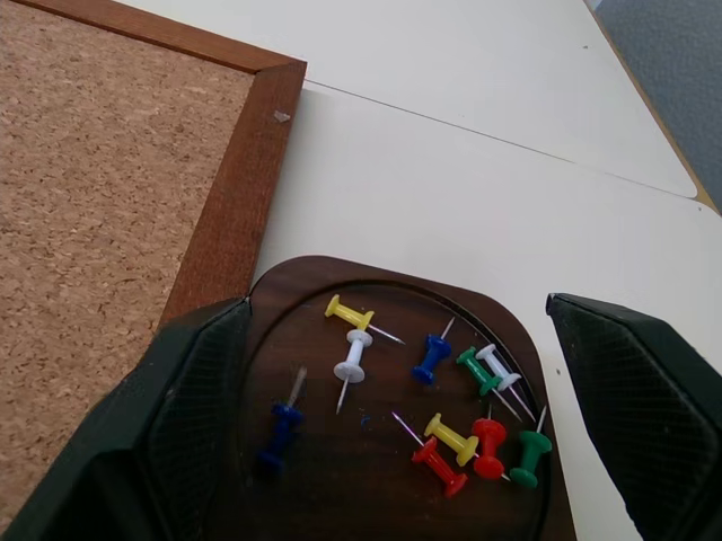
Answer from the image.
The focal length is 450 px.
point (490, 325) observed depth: 15.0 cm
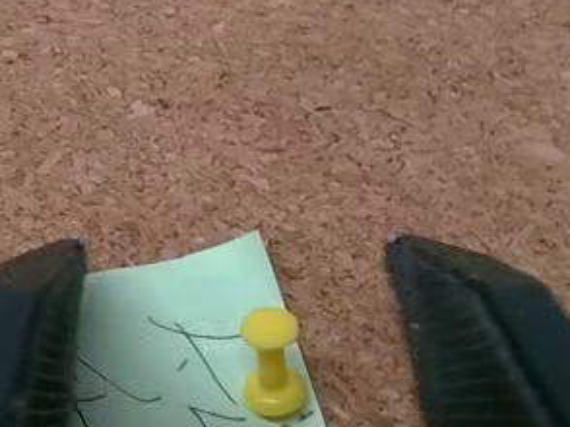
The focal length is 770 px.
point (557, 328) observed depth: 8.5 cm
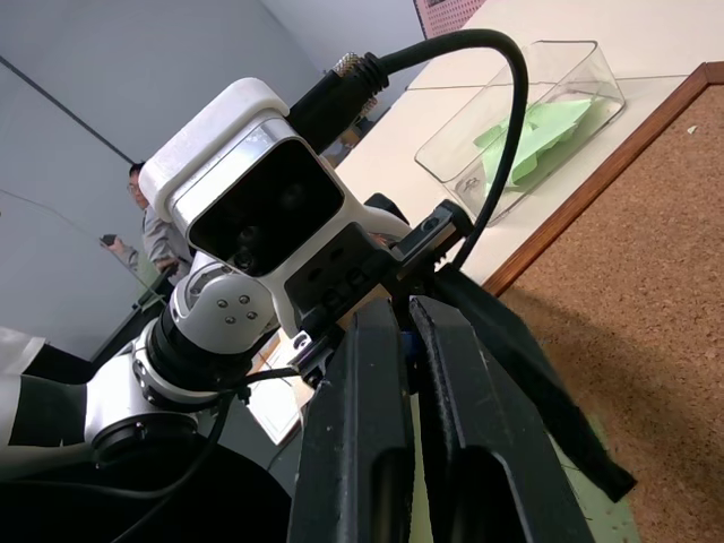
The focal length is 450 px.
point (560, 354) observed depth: 22.8 cm
